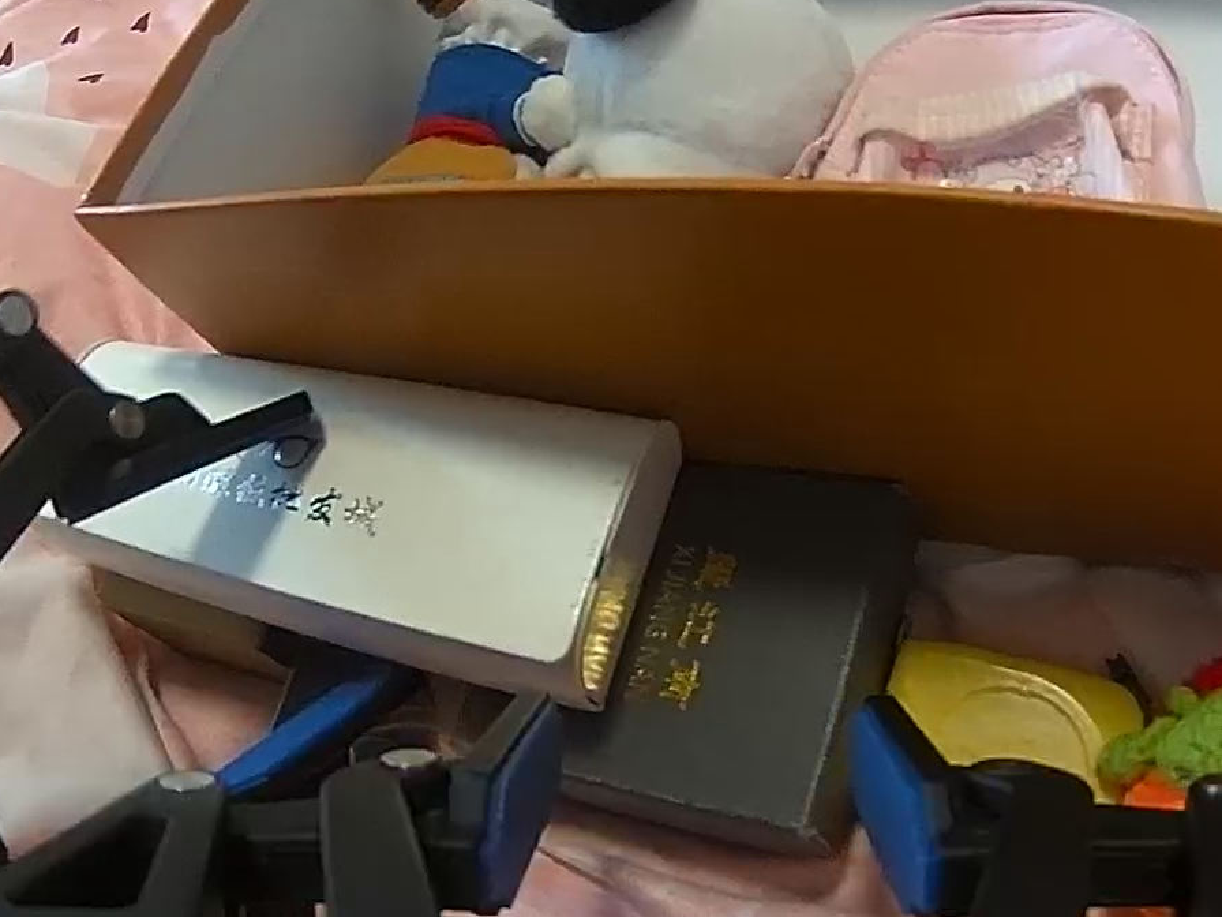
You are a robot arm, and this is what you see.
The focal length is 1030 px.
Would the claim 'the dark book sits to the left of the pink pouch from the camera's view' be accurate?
yes

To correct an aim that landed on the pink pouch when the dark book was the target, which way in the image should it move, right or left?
left

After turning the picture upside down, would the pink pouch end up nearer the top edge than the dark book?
no

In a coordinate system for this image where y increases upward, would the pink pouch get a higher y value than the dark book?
yes

